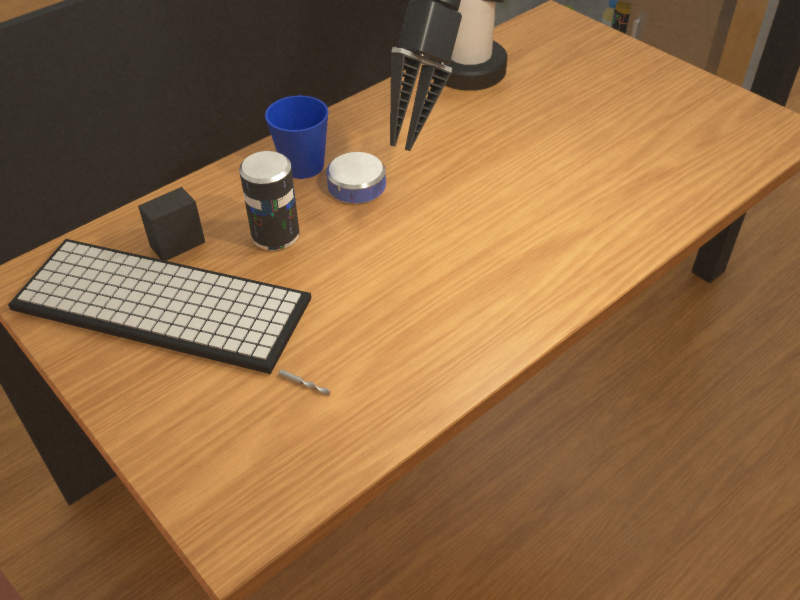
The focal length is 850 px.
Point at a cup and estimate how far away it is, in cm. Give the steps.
Position in the image: (303, 141)
Endpoints: (296, 96), (296, 178)
Span in the image = 178 − 96 = 82 px
Physical span ≈ 12.0 cm
Depth = focal length × physical span ÷ span in the image = 850 × 12.0 ÷ 82 = 124.4 cm
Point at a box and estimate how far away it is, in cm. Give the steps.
Position in the image: (172, 224)
Endpoints: (161, 196), (184, 251)
Span in the image = √((184 − 161)² + (251 − 196)²) = 60 px
Physical span ≈ 8.0 cm
Depth = focal length × physical span ÷ span in the image = 850 × 8.0 ÷ 60 = 113.3 cm
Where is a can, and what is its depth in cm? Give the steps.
Position in the image: (356, 178)
Endpoints: (327, 178), (385, 178)
Span in the image = 385 − 327 = 58 px
Physical span ≈ 8.2 cm
Depth = focal length × physical span ÷ span in the image = 850 × 8.2 ÷ 58 = 120.2 cm
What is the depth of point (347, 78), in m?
1.793
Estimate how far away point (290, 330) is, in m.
1.034
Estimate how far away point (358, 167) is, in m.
1.221
